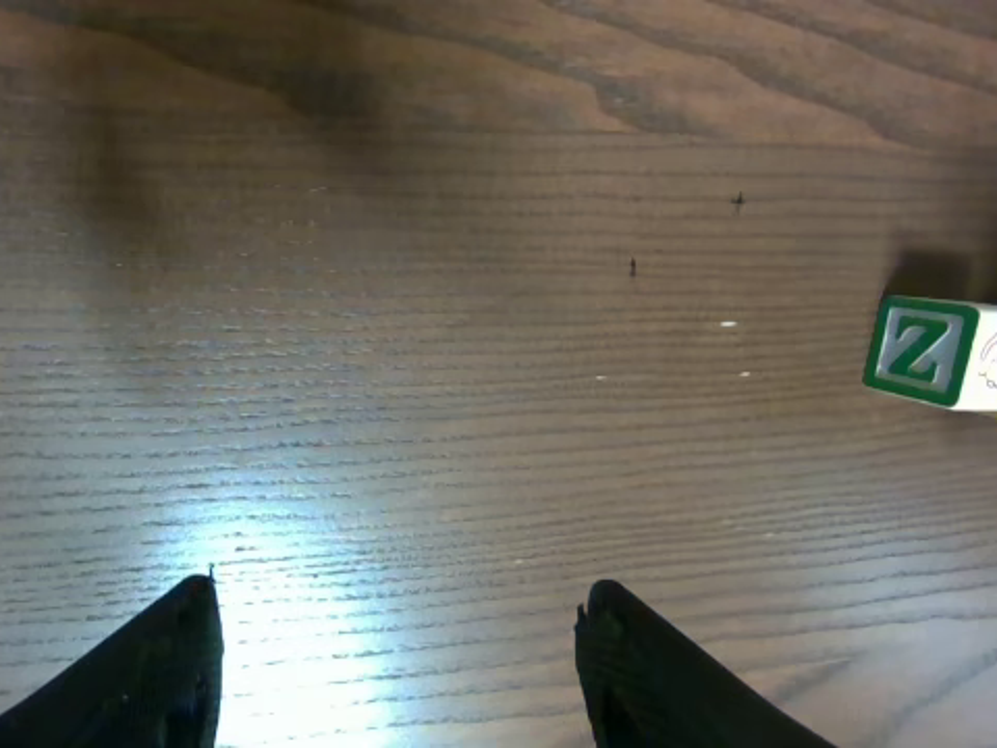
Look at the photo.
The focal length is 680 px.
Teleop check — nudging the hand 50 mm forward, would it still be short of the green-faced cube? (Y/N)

Y

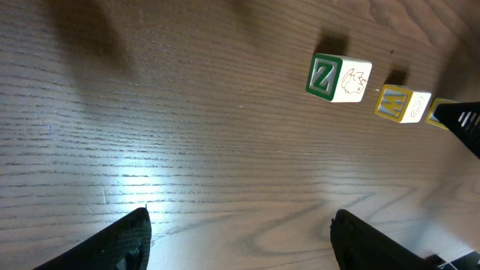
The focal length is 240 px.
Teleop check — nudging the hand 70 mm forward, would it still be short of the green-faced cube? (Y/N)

Y

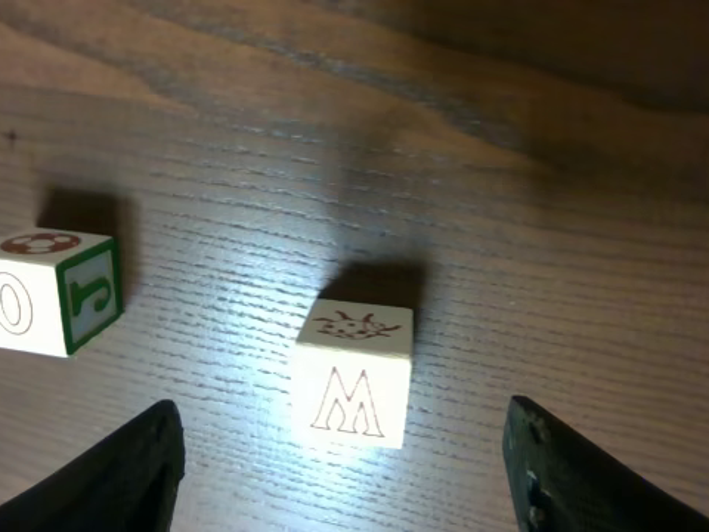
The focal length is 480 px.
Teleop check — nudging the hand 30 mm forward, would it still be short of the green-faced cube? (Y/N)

Y

